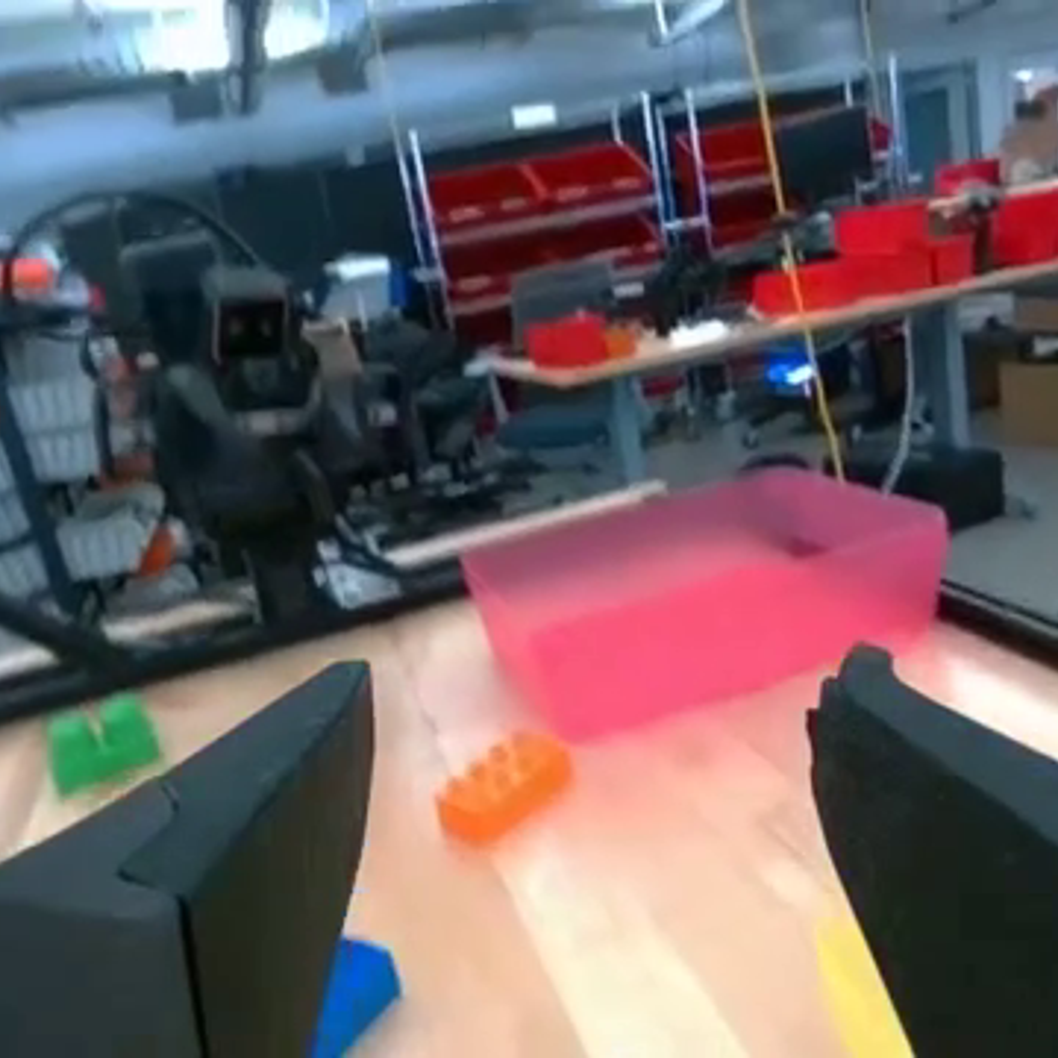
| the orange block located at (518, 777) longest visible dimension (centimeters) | 6.7 |
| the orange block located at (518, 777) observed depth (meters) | 0.443 |
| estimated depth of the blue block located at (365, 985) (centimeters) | 33.4 |
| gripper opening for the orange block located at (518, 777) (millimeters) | 35 |
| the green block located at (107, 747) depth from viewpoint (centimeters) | 56.0 |
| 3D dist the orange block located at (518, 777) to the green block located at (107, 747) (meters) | 0.267 |
